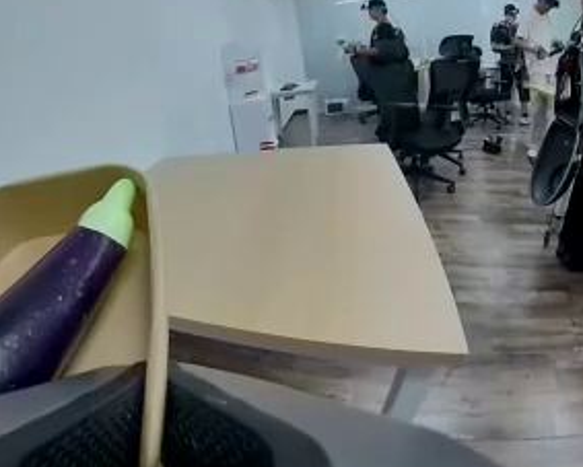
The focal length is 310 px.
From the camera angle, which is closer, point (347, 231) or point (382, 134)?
point (347, 231)

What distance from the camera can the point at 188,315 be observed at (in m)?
0.482

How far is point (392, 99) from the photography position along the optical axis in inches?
92.47

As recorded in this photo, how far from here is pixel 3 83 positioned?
0.516 meters

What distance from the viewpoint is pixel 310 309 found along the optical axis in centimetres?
50.3

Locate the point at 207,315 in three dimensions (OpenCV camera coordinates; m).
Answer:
(-0.129, 0.135, 0.486)

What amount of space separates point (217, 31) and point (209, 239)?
2.001m

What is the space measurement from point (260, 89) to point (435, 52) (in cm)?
380.7

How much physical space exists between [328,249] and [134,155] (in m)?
0.932

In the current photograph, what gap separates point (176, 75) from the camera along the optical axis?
1.445 metres

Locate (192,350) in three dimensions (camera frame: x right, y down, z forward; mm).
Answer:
(-400, 524, 1285)

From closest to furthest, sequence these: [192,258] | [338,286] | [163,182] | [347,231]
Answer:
[338,286] < [192,258] < [347,231] < [163,182]

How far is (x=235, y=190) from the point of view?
945mm

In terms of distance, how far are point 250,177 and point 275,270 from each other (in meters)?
0.509

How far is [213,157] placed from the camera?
128.5 centimetres

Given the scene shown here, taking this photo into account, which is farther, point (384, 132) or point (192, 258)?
point (384, 132)

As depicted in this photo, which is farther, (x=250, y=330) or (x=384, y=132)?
(x=384, y=132)

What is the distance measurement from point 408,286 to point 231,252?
1.105 ft

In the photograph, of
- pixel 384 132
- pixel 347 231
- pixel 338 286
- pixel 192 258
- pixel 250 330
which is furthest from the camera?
pixel 384 132

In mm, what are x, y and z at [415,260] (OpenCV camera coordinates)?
(227, 49, 603)

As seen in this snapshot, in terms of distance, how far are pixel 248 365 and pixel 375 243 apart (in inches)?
32.10

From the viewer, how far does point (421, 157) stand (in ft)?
8.978

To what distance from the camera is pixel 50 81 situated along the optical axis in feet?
2.223
